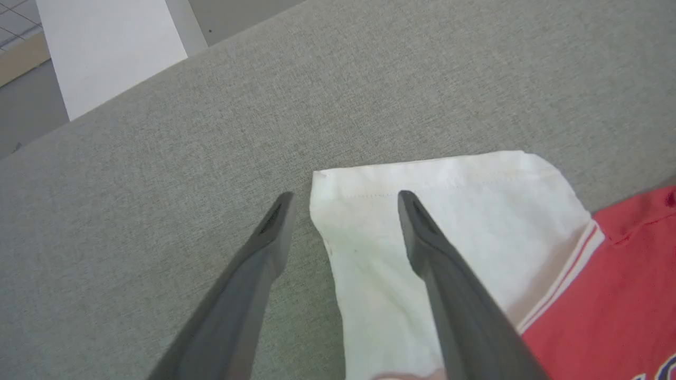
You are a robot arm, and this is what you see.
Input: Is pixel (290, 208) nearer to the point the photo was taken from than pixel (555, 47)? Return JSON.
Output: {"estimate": true}
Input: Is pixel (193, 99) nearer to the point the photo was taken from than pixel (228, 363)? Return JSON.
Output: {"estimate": false}
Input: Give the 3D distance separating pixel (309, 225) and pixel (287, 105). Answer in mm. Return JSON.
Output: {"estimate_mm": 73}
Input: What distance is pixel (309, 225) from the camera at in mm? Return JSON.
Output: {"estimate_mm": 142}
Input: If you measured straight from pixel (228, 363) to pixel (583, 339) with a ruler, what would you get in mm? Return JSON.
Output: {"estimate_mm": 178}
